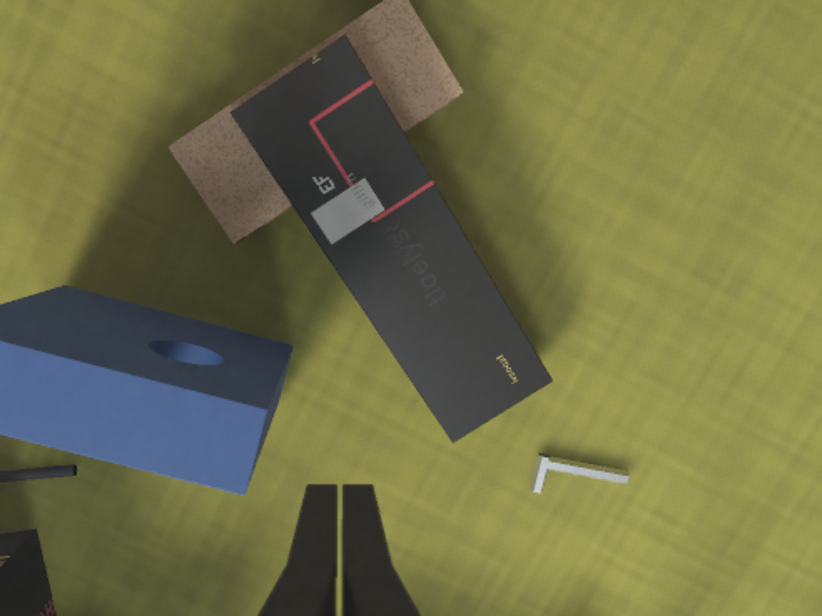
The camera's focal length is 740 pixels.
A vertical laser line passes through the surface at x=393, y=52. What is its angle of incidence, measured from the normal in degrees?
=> 0
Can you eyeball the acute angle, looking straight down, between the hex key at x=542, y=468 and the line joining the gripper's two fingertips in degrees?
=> 11
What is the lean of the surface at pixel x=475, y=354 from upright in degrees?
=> 81
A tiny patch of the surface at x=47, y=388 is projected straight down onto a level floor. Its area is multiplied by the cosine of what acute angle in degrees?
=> 0
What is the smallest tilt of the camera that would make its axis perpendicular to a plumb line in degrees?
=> 81
